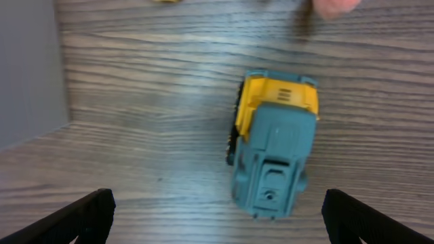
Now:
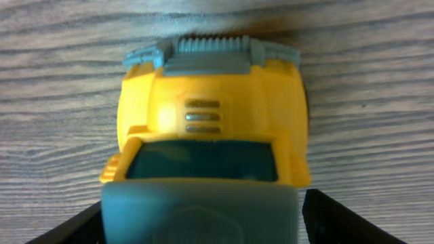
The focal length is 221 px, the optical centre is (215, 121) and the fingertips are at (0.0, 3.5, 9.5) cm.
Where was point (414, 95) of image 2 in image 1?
[366, 115]
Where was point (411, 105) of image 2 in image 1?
[365, 120]
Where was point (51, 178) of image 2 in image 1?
[161, 133]
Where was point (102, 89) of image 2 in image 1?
[214, 86]
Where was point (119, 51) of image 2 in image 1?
[230, 69]
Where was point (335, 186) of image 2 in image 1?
[324, 163]
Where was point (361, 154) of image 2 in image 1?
[340, 144]
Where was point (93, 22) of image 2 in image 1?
[223, 54]
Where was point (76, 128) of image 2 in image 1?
[191, 104]
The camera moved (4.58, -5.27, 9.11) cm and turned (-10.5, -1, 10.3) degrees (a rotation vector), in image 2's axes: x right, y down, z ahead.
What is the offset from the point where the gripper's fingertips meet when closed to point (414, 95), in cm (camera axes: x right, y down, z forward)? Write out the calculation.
In image 1: (366, 115)
Lens distortion: small
Without the rotation = (366, 115) rotated by (10.5, 1, -10.3) degrees = (370, 45)
Disparity in y = 45 - 95 = -50 px
Pixels from centre = 45 - 121 = -76 px
Depth = (focal length · move down - pixels from centre · move ahead) / disparity = (221 · (-5.27) - (-76) · 9.11) / (-50) = (-1164.67 - (-692.36)) / (-50) = -472.31 / (-50) = 9.4 cm
Right of the camera ≈ 8.6 cm
Down from the camera ≈ -1.1 cm
Offset = (right, down, depth) - fingertips = (8.6, -1.1, 9.4) - (0.0, 3.5, 9.5) = (8.6, -4.6, -0.1) cm
Between the fingers? no
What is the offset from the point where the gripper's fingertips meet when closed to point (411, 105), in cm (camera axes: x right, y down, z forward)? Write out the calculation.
In image 1: (365, 120)
Lens distortion: small
Without the rotation = (365, 120) rotated by (10.5, 1, -10.3) degrees = (369, 50)
Disparity in y = 50 - 105 = -55 px
Pixels from centre = 50 - 121 = -71 px
Depth = (focal length · move down - pixels from centre · move ahead) / disparity = (221 · (-5.27) - (-71) · 9.11) / (-55) = (-1164.67 - (-646.81)) / (-55) = -517.86 / (-55) = 9.4 cm
Right of the camera = (x - centre x) · depth / focal length = (411 - 215) · 9.4 / 221 = 8.3 cm
Down from the camera = (y - centre y) · depth / focal length = (105 - 121) · 9.4 / 221 = -0.7 cm
Offset = (right, down, depth) - fingertips = (8.3, -0.7, 9.4) - (0.0, 3.5, 9.5) = (8.3, -4.2, -0.1) cm
Between the fingers? no
